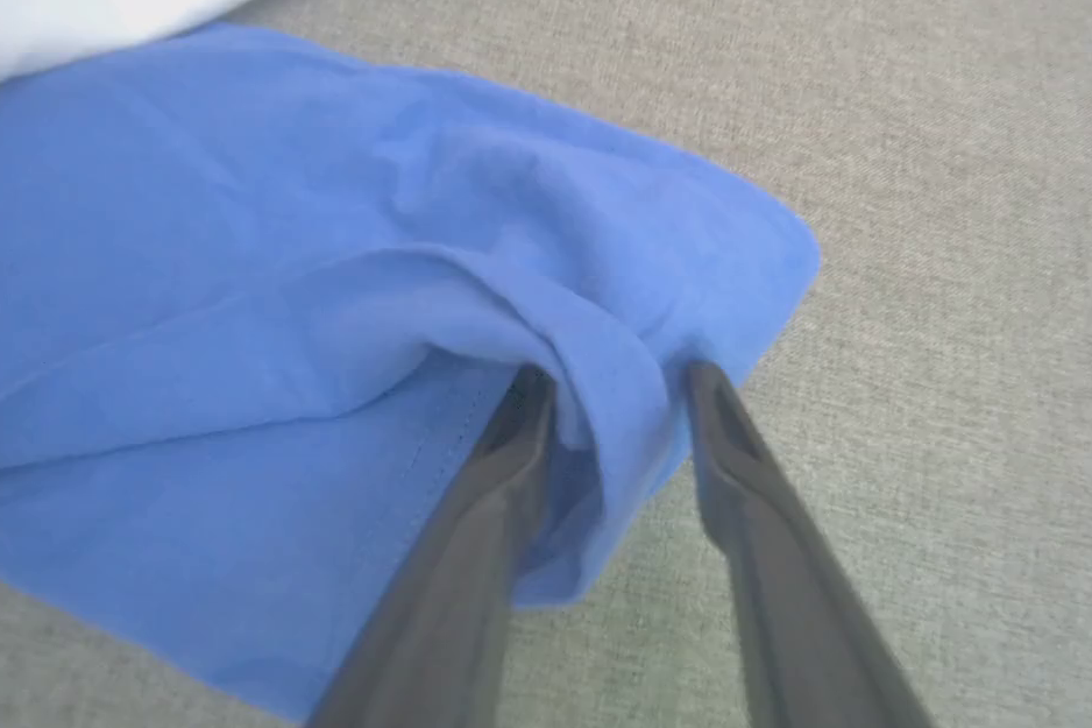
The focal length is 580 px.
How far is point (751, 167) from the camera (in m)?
0.147
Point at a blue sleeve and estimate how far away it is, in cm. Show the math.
Location: (263, 253)
Edges: (123, 636), (406, 68)
Size in pixels = √((406 − 123)² + (636 − 68)²) = 635 px
True size ≈ 13.3 cm
Distance = focal length × true size / size in pixels = 580 × 13.3 / 635 = 12.1 cm
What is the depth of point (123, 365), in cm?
11.2
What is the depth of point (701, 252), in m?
0.122
